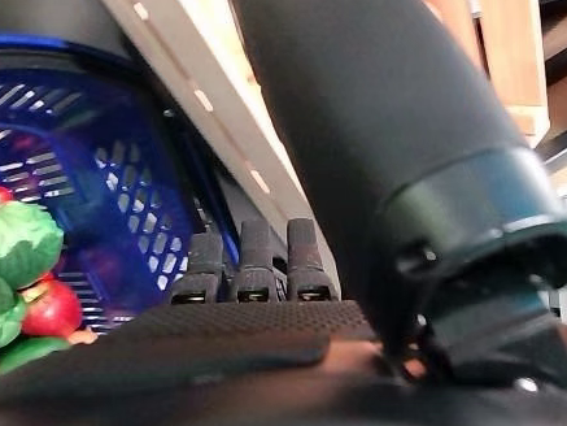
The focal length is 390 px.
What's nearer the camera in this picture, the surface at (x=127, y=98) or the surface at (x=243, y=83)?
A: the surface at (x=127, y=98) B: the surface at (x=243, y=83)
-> B
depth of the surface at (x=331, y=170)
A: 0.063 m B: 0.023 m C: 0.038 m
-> A
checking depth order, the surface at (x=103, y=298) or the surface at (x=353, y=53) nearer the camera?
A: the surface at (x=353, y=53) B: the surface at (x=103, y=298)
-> A
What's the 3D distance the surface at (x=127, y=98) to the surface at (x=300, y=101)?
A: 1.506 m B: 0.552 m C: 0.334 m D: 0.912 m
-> C
